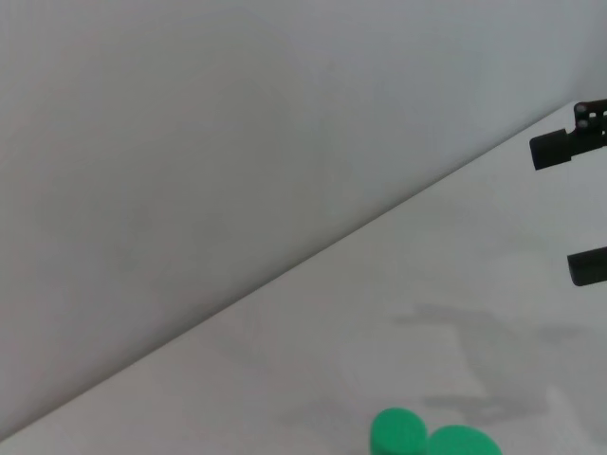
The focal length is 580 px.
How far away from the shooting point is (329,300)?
41.2cm

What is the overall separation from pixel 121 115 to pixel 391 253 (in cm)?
23.0

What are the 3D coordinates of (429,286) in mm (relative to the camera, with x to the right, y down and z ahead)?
(95, 41, 416)

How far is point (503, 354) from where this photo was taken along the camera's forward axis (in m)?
0.36

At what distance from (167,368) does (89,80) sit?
181 mm

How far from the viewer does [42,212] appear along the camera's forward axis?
1.015 ft

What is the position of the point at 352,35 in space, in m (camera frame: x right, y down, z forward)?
(0.037, -0.130, 0.389)

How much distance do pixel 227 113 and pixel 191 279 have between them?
117 mm

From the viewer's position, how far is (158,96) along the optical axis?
1.055ft

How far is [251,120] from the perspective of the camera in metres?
0.37

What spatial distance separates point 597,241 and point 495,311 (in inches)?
4.98

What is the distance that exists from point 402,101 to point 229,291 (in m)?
0.20

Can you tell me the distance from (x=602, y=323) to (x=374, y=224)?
0.18 meters

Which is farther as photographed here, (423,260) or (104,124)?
(423,260)

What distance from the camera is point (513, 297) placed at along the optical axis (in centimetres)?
40.3

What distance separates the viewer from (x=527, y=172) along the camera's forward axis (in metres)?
0.53

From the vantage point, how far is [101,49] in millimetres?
291

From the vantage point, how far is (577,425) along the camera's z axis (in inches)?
12.56

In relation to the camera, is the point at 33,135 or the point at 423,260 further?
the point at 423,260

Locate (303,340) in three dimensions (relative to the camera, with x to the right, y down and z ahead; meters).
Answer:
(0.004, 0.073, 0.382)
